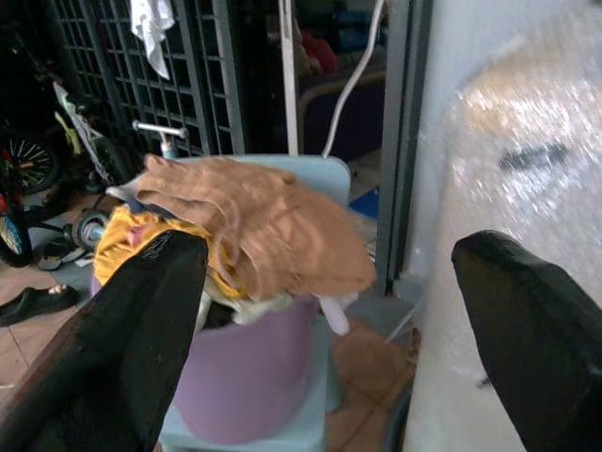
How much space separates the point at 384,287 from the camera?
44.96 inches

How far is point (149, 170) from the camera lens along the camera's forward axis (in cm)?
44.9

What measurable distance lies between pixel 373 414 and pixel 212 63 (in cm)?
119.0

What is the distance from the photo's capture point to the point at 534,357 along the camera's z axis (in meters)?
0.071

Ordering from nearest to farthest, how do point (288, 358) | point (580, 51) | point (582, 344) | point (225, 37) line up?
1. point (582, 344)
2. point (580, 51)
3. point (288, 358)
4. point (225, 37)

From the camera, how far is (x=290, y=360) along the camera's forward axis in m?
0.513

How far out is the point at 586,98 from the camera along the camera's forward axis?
0.974 feet

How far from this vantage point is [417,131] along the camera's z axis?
0.944 metres

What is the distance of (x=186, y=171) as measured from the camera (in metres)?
0.437

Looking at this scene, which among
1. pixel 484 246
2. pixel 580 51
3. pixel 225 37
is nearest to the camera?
pixel 484 246

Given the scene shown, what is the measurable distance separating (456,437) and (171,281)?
2.063 feet

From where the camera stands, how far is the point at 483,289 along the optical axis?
9.0cm

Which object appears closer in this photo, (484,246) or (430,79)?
(484,246)

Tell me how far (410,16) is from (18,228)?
56.28 inches

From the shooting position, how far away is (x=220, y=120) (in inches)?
55.92

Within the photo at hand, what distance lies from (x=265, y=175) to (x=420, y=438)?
531 mm

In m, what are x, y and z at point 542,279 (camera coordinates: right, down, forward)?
(0.045, 0.011, 0.072)

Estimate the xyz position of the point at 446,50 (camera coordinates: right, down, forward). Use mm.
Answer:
(316, -375, 851)

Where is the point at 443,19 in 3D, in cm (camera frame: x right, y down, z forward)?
(30.2, -43.2, 83.0)

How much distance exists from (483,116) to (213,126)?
122.5 centimetres

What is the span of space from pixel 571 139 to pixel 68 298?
1.357m

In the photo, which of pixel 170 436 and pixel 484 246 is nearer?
pixel 484 246

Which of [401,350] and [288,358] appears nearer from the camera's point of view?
[288,358]
